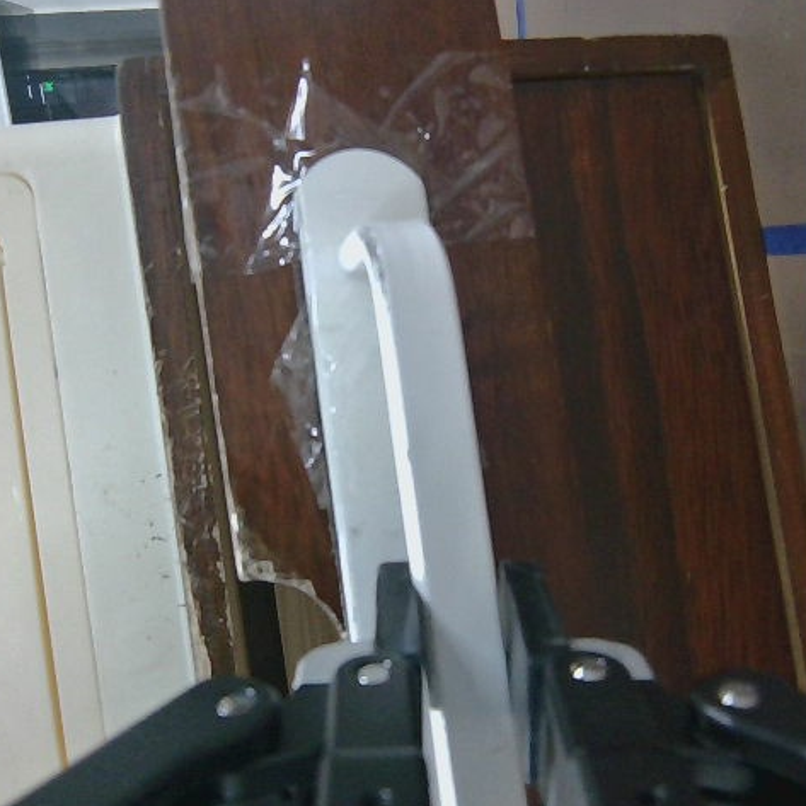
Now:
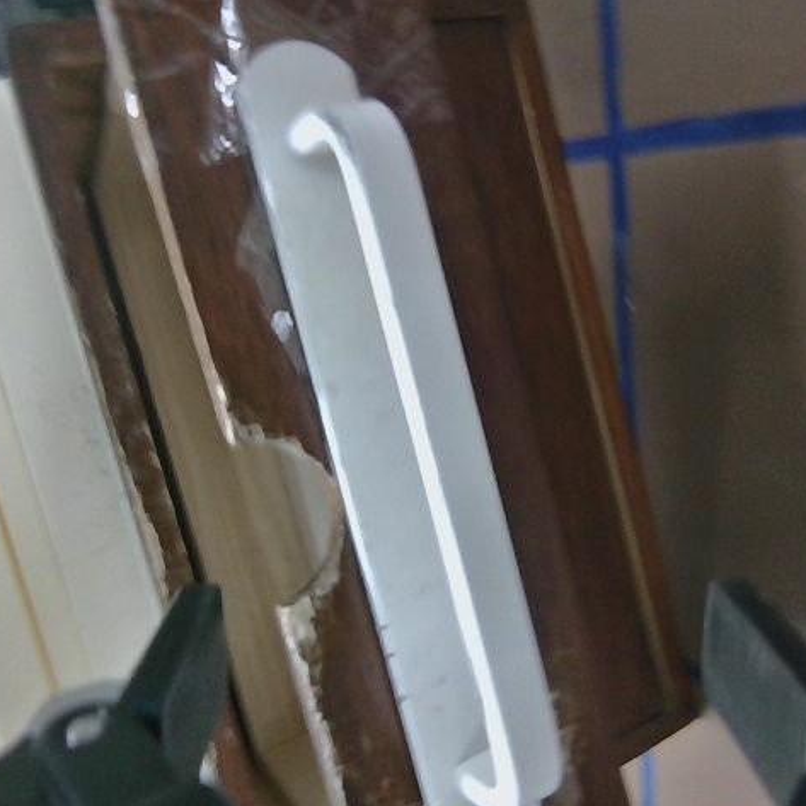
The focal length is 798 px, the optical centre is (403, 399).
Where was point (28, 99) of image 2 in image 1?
[134, 141]
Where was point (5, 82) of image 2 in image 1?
[117, 118]
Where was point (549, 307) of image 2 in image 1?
[726, 430]
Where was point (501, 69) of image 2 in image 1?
[693, 136]
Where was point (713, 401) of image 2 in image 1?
out of view
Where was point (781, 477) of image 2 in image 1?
out of view
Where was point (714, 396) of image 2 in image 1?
out of view
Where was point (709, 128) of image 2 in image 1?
out of view
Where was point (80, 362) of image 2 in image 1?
[156, 443]
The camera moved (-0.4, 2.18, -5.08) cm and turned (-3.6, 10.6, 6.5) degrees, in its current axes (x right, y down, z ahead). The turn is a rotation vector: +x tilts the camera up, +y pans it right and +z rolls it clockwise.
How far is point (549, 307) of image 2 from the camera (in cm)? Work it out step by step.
Match in image 1: (726, 430)
Lens distortion: small
With the camera's turn undone = (726, 430) rotated by (3.6, -10.6, -6.5) degrees = (563, 353)
Parallax in y = 353 - 307 = 46 px
Pixels from centre = 353 - 399 = -46 px
Depth = (focal length · move down - pixels from centre · move ahead) / parallax = (798 · 2.18 - (-46) · (-5.08)) / 46 = (1739.64 - 233.68) / 46 = 1505.96 / 46 = 32.7 cm
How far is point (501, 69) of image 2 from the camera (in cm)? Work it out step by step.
Match in image 1: (693, 136)
Lens distortion: small
With the camera's turn undone = (693, 136) rotated by (3.6, -10.6, -6.5) degrees = (507, 70)
Parallax in x = 507 - 501 = 6 px, too small to triangulate
Depth ≈ 32.4 cm
